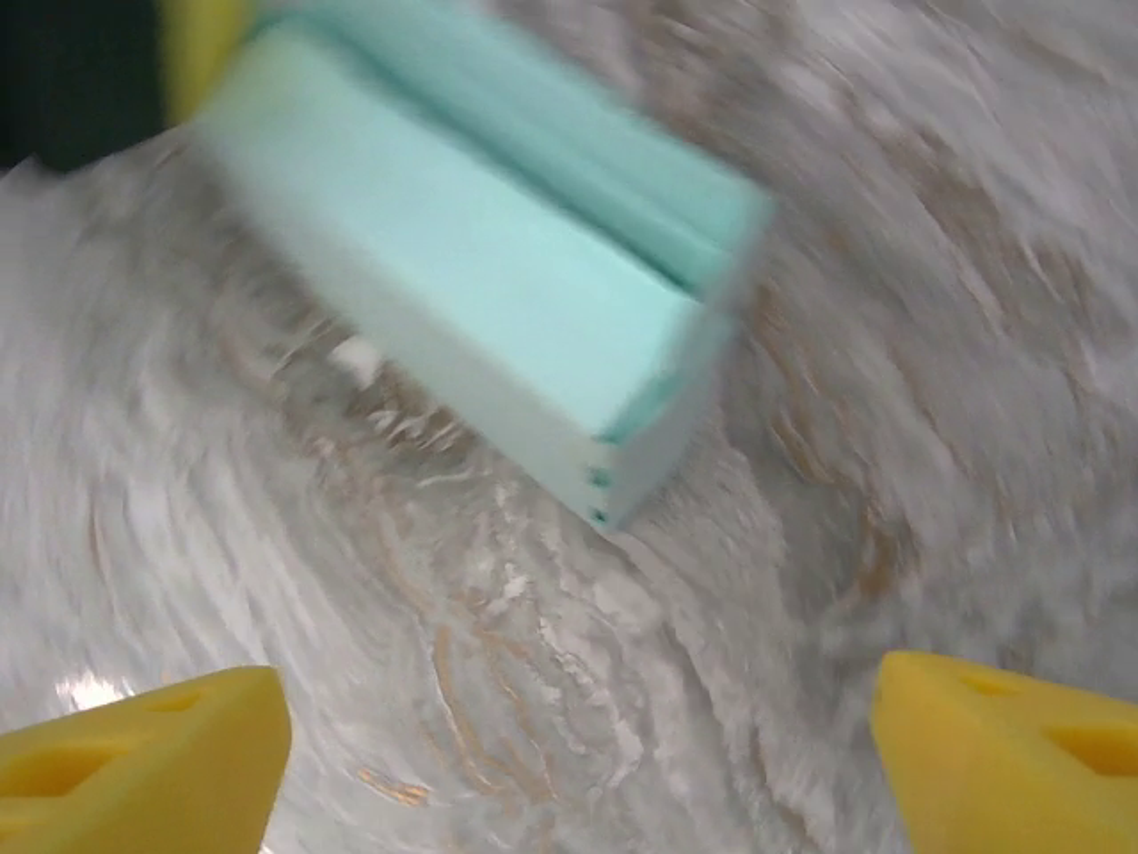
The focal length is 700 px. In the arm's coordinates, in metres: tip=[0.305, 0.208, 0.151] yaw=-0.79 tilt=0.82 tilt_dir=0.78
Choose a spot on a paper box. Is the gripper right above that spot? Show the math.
Paper box: at (472, 267)
Where the gripper would land: (576, 700)
Offset right in the image ≈ -0.023 m
Offset up in the image ≈ 0.092 m
Image right, in the arm's axes = (cos(yaw), sin(yaw)) = (cos(-0.79), sin(-0.79)) = (0.704, -0.710)
Image up, in the arm's axes = (-sin(yaw), cos(yaw)) = (0.710, 0.704)
Move = offset right × image right + offset up × image up = -0.023 × (0.704, -0.710) + 0.092 × (0.710, 0.704) = (0.049, 0.081) m
Goal = tip + move = (0.305, 0.208) + (0.049, 0.081) = (0.354, 0.289) m
Length of the move = √(0.049² + 0.081²) = 0.095 m
Lined up (within 0.02 m)? 0.095 ≥ 0.02, so no
